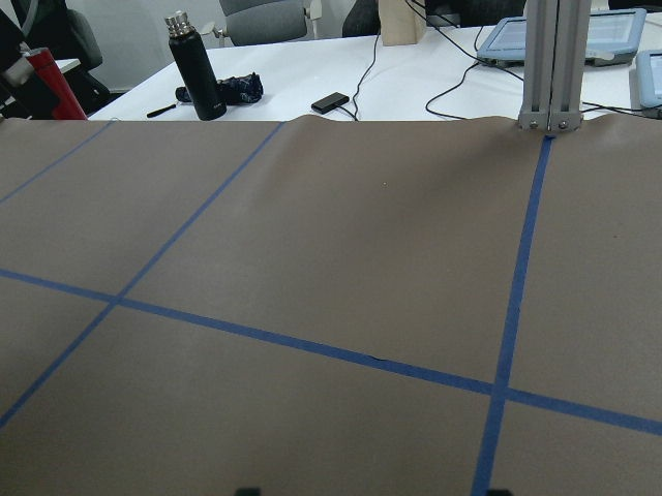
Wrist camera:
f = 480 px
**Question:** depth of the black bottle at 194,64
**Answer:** 104.9 centimetres from the camera.

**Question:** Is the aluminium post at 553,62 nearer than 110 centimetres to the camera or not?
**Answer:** Yes

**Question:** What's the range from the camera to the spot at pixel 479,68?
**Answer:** 102.7 centimetres.

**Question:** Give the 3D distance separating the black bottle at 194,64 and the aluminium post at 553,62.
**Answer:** roughly 77.8 centimetres

